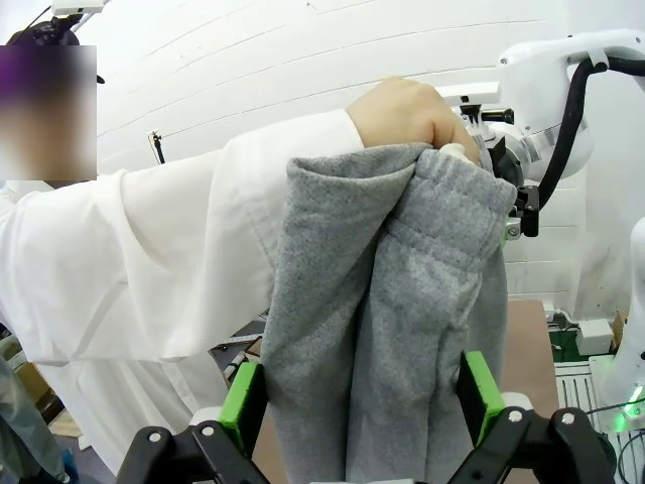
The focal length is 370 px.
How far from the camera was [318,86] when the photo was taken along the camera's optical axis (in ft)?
5.695

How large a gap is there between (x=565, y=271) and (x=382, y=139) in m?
1.884

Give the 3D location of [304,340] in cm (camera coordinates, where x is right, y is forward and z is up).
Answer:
(-0.6, 13.5, -3.6)

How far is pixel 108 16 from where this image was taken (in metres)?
1.892

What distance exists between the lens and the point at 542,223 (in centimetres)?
158.0

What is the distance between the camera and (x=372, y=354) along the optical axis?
5.20 inches

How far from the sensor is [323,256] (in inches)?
4.84

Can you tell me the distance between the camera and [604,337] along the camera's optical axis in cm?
123.0

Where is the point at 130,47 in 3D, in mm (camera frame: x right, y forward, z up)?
(-1281, 1967, 1334)

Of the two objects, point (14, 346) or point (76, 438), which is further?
point (14, 346)

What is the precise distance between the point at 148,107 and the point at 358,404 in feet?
8.232

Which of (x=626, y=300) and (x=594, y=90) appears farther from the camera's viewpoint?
(x=626, y=300)

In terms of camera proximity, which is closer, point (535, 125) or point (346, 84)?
point (535, 125)

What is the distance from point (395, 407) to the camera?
5.08 inches

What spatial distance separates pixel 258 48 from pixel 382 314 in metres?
1.980

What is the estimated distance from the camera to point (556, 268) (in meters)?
1.624

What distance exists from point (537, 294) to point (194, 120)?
2.250 meters
